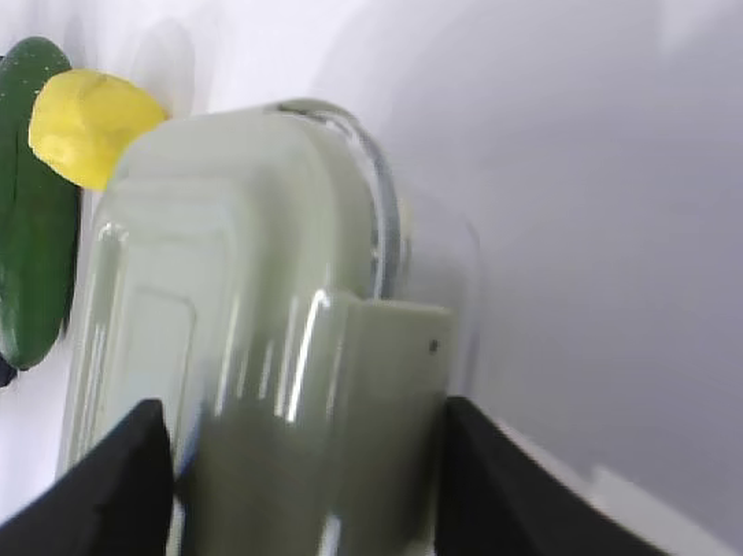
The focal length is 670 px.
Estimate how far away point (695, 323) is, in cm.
12.0
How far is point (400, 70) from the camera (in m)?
0.185
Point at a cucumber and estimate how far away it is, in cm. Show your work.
Position in the image: (32, 206)
Endpoints: (24, 369), (38, 38)
Size in pixels = √((38 − 24)² + (369 − 38)²) = 331 px
Physical size ≈ 18.1 cm
Distance = focal length × physical size / size in pixels = 670 × 18.1 / 331 = 36.6 cm
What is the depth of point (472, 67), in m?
0.165
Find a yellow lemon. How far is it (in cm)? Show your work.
Position in the image: (89, 112)
Endpoints: (49, 165), (124, 80)
Size in pixels = √((124 − 49)² + (165 − 80)²) = 113 px
Physical size ≈ 4.7 cm
Distance = focal length × physical size / size in pixels = 670 × 4.7 / 113 = 27.9 cm
